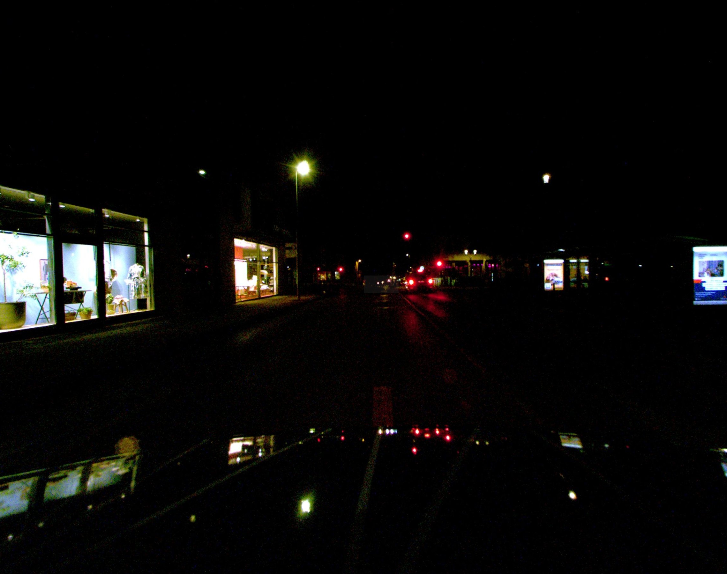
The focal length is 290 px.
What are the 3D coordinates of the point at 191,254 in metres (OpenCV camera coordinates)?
(-8.36, -1.60, 14.83)

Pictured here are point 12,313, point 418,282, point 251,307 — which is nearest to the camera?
point 12,313

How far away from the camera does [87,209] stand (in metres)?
8.54

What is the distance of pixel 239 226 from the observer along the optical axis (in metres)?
16.6

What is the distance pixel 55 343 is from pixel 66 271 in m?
2.52

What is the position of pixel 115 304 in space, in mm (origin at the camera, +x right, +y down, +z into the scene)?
(-7729, 549, 9703)

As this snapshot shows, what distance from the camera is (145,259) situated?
11.8 m

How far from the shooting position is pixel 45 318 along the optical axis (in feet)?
27.4

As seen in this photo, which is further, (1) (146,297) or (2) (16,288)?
(1) (146,297)

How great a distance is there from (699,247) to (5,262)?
20.2 meters

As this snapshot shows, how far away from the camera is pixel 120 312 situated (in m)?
10.0

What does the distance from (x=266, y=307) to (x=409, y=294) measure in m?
12.5

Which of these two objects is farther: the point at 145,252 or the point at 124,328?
the point at 145,252

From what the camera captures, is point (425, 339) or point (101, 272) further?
point (101, 272)

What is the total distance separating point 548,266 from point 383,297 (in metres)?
10.8

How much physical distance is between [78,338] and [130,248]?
3.21 meters

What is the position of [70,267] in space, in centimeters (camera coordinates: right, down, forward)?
(-842, -58, 898)

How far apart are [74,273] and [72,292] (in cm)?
83

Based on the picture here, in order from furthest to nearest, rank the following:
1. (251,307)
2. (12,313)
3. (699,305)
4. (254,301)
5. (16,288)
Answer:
1. (254,301)
2. (251,307)
3. (699,305)
4. (16,288)
5. (12,313)

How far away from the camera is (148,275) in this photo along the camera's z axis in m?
10.7

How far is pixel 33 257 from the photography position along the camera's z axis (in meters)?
8.14

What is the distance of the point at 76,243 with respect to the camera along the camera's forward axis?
27.2 ft

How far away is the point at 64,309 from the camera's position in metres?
8.25
